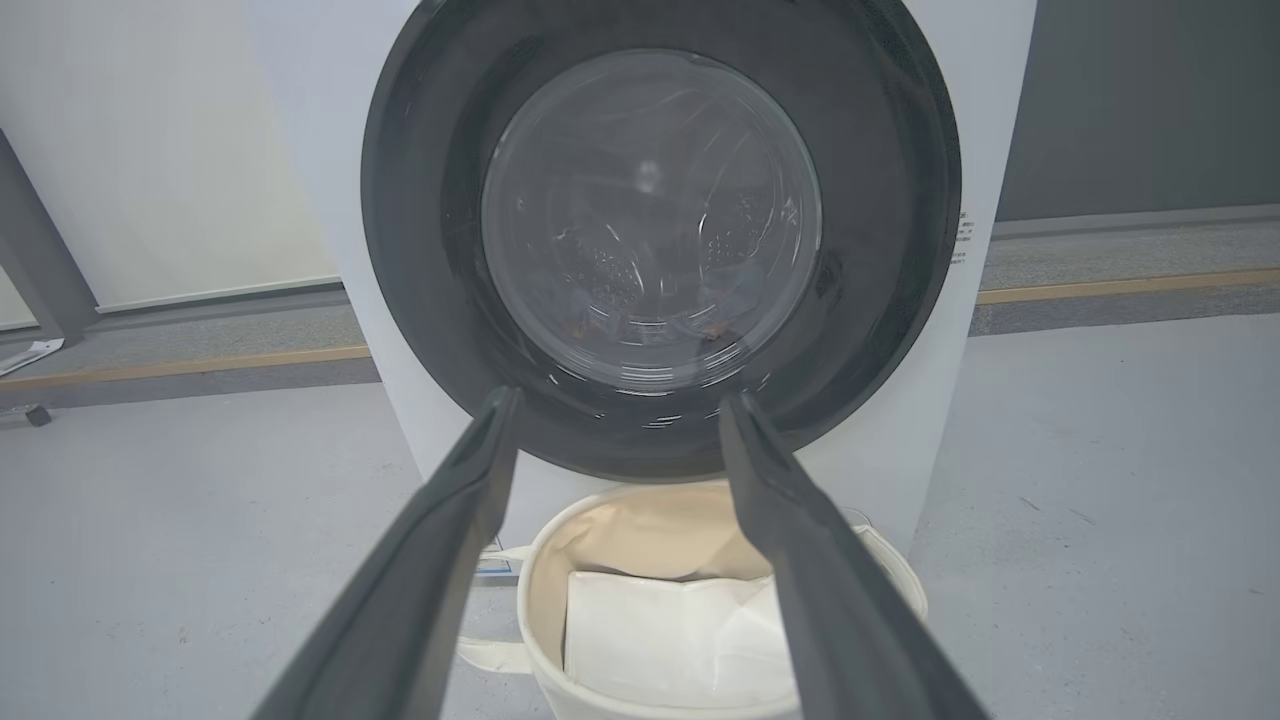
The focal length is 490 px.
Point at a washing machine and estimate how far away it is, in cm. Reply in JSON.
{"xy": [655, 193], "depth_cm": 44.3}
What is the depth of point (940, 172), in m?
0.361
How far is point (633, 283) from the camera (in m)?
0.492
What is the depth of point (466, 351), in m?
0.464
